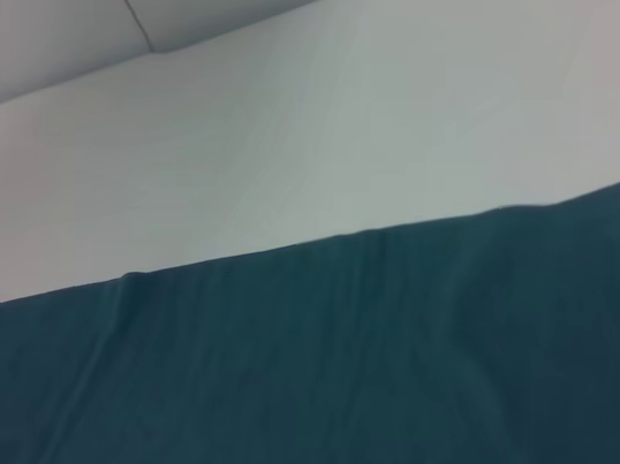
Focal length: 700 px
how far behind the spot at pixel (304,88), depth-wise, is the spot at pixel (43,6)?
A: 41 centimetres
B: 24 centimetres
B: 24 centimetres

How much further from the camera does the spot at pixel (560,99) appear to be than the spot at pixel (600,173)?
A: 7 centimetres
B: 4 centimetres
A: 7 centimetres

What's the camera's distance to the spot at pixel (432,126)?
A: 26 centimetres
B: 53 centimetres
B: 53 centimetres

Distance from camera to the spot at pixel (561,33): does it exceed 100 centimetres?
A: Yes
B: No
B: No

Camera-to-spot at pixel (311,98) range?
A: 64 centimetres
B: 41 centimetres
C: 17 centimetres
D: 26 centimetres
A: 64 centimetres

